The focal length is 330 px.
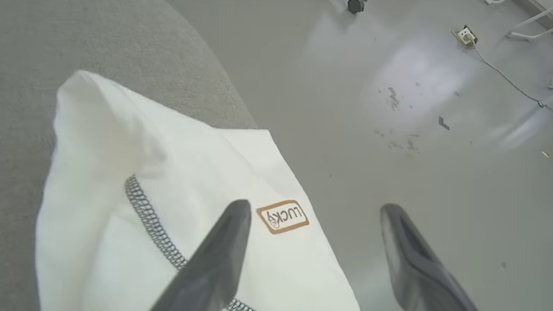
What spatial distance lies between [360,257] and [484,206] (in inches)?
19.71

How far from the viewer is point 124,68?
265 millimetres

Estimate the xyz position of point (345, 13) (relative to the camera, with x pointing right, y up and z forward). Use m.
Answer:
(0.245, 0.499, 1.188)

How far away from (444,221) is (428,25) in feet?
3.209

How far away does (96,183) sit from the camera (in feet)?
0.567

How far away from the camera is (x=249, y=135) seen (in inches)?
10.65

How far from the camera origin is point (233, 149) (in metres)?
0.229

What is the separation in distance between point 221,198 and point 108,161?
62 millimetres

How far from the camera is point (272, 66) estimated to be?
896 millimetres

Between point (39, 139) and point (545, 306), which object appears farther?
point (545, 306)

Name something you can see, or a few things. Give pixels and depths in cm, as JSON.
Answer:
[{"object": "floor", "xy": [443, 108], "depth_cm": 110.4}, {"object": "garment", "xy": [95, 275], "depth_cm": 15.1}]

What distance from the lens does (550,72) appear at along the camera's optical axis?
5.745 feet

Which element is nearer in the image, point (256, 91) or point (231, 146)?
point (231, 146)

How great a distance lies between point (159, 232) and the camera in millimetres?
172

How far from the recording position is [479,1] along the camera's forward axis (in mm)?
1885

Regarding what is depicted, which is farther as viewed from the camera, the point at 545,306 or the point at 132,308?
the point at 545,306

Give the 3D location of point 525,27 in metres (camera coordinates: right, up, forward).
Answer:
(1.550, 0.800, 1.965)

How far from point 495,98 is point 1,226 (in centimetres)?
156.5
